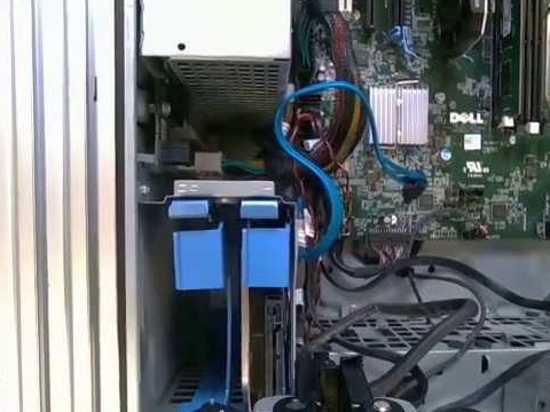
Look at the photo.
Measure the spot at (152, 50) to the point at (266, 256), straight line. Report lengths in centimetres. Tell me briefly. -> roughly 9.8 cm
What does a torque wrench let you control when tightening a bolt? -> How much turning force is applied.
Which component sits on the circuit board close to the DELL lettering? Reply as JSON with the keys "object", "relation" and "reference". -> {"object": "silver finned heat sink", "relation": "next to", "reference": "DELL lettering on the circuit board"}
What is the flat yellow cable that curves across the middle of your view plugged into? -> The flat cable is blue, not yellow; it plugs into the circuit board.
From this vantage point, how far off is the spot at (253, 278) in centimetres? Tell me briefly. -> About 20.0 cm from the camera.
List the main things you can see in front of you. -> Green circuit board, heat sink, cables, blue plastic tabs, metal computer case, vented metal box.
